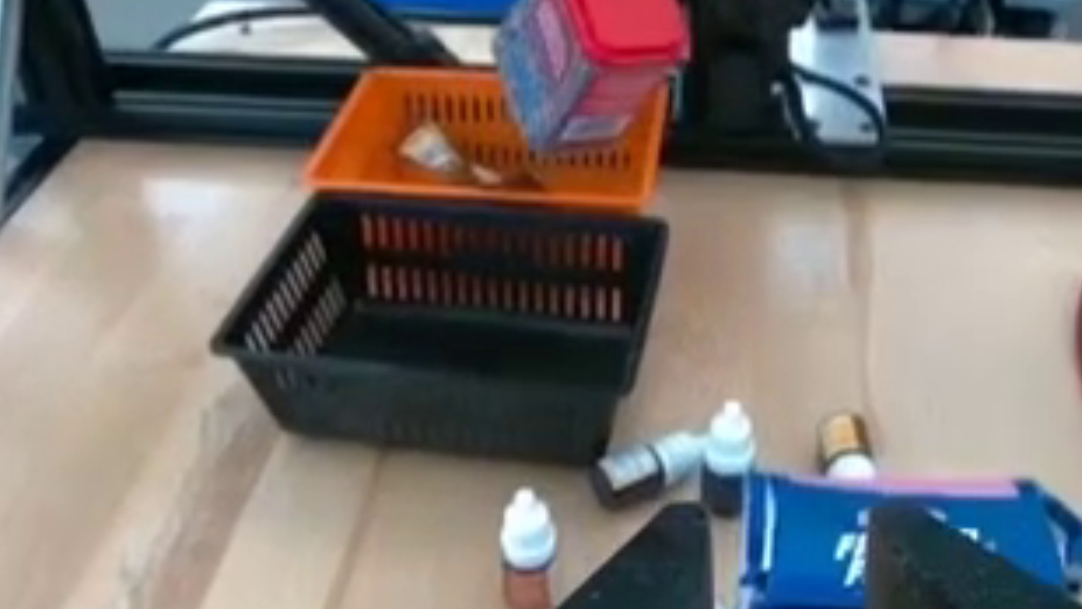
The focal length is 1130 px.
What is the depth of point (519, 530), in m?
0.367
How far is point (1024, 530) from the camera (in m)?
0.255
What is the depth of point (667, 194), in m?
0.598
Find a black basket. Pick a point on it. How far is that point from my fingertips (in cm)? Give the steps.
Where the fingertips would meet: pixel (781, 547), depth ≈ 10.9 cm
Black basket: pixel (432, 330), depth ≈ 49.9 cm
Forward = object depth − fingertip depth = 49.9 − 10.9 = 39.0 cm
Right of the fingertips ≈ -11.6 cm
Down from the fingertips ≈ -2.9 cm
Total distance = √(forward² + right² + down²) = √(39.0² + (-11.6)² + (-2.9)²) = 40.8 cm
